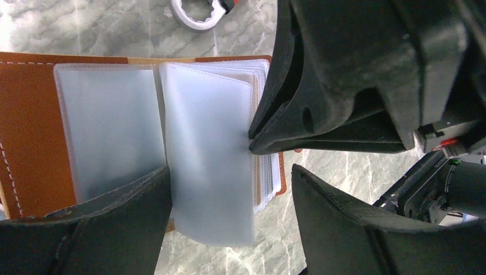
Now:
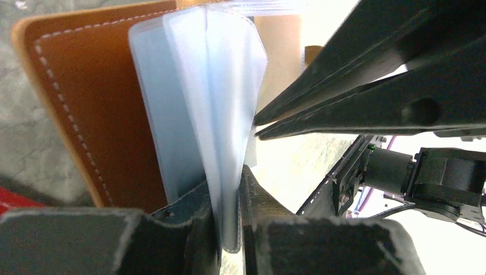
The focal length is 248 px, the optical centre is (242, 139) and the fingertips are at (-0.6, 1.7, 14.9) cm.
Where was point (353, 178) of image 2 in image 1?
[427, 201]
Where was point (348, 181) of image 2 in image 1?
[419, 205]
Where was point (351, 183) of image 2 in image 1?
[425, 207]
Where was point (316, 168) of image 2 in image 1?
[359, 188]
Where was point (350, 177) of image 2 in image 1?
[423, 200]
